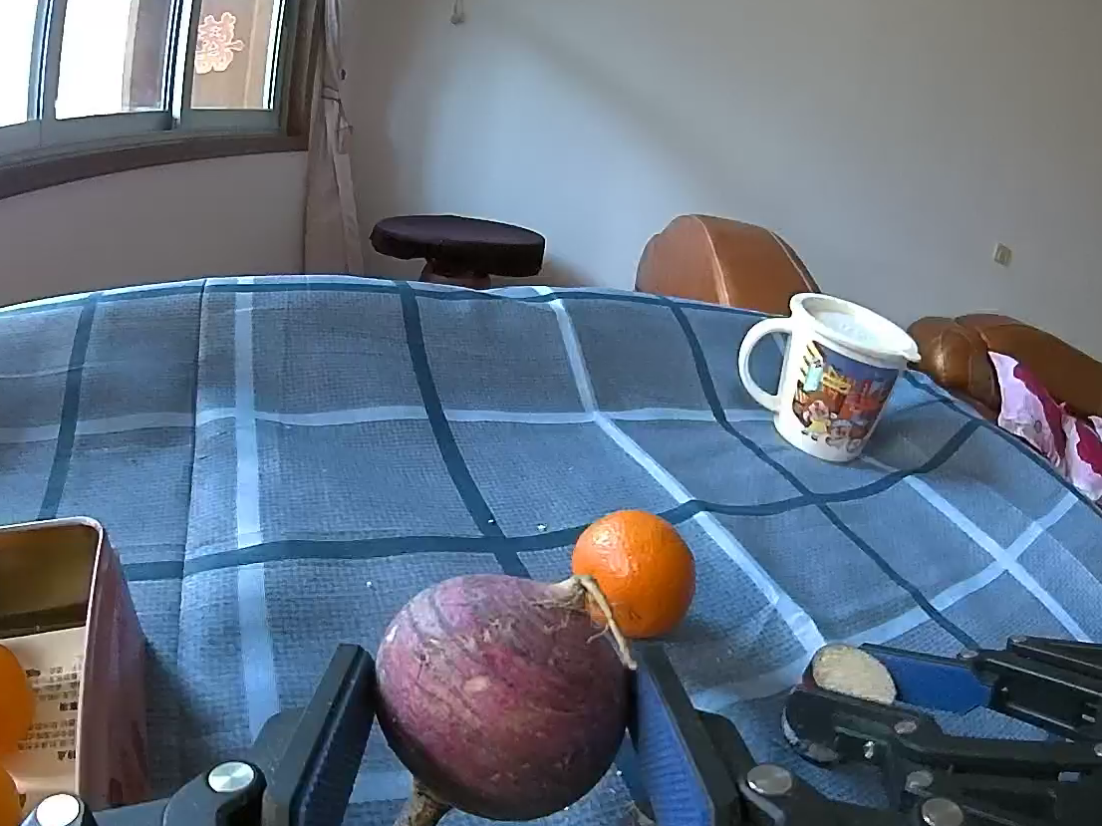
**Question:** If the photo is flipped horizontally, on which side of the small orange near (x=640, y=562) would the dark stool near (x=457, y=247) appear: right or left?
A: left B: right
**Answer:** B

**Question:** If this photo were rotated 90 degrees clockwise, would the small orange near (x=640, y=562) end up below or above the dark stool near (x=457, y=247)?
A: below B: above
**Answer:** A

